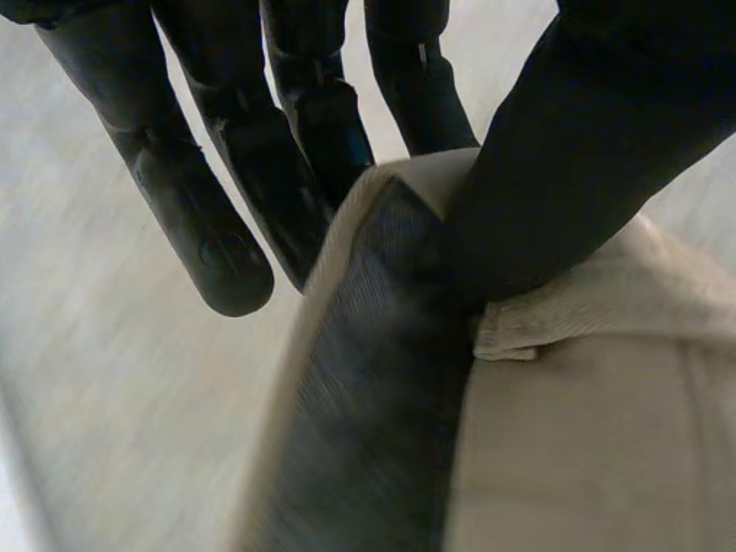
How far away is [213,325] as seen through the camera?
2.070 ft

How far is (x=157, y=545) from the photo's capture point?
1.835ft

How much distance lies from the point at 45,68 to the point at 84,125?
0.115m

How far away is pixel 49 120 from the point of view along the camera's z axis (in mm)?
767

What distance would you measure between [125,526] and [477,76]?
24.63 inches

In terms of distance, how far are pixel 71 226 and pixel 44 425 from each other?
24.4 centimetres

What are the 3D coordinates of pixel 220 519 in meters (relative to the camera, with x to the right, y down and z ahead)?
(-0.145, 0.240, 0.552)

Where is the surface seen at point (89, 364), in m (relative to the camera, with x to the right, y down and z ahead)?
(-0.321, 0.102, 0.659)

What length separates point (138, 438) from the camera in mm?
604

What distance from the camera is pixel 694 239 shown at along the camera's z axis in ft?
1.910

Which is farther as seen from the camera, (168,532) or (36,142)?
(36,142)

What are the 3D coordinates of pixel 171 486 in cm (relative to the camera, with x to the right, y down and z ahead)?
(-20.1, 21.5, 57.6)

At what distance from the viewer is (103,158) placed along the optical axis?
73.7 cm

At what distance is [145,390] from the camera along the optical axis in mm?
626

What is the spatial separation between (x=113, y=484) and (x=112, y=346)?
0.511 feet

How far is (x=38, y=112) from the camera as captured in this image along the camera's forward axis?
30.52 inches

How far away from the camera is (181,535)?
0.556 metres

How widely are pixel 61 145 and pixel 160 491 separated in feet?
1.532

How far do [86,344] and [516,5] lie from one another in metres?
0.653
